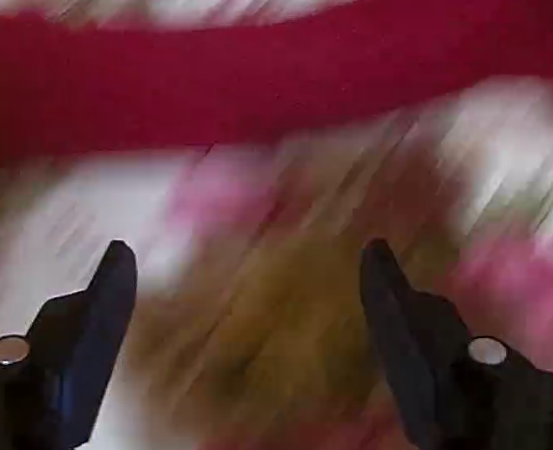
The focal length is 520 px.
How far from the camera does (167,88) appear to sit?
0.792 ft

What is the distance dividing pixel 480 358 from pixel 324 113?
0.181m

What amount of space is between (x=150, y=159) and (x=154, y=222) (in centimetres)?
4.0

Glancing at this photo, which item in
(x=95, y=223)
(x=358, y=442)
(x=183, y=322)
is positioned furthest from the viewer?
(x=95, y=223)

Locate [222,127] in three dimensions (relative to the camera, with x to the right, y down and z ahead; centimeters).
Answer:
(-2.6, -4.7, 24.3)

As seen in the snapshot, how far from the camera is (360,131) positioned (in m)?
0.244

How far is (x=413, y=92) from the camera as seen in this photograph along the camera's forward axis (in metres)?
0.247

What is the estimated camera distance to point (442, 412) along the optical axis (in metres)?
0.077

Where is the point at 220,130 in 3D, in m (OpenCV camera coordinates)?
(-0.027, -0.045, 0.243)

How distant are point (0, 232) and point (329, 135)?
0.168 m

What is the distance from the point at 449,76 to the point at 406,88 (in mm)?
25

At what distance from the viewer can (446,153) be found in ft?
0.752

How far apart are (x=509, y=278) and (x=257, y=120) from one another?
0.446 ft

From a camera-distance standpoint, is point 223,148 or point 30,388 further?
point 223,148

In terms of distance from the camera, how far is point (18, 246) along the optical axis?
0.220 metres

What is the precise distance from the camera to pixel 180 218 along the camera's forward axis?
0.224m

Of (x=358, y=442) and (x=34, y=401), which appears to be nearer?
(x=34, y=401)

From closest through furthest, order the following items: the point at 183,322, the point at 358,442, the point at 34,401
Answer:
the point at 34,401, the point at 358,442, the point at 183,322

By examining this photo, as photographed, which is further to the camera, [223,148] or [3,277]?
[223,148]

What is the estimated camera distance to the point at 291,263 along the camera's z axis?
205 millimetres

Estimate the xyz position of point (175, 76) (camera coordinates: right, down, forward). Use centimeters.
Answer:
(-5.0, -7.2, 24.2)

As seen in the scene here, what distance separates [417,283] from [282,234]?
0.192ft

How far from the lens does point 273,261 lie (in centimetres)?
20.6
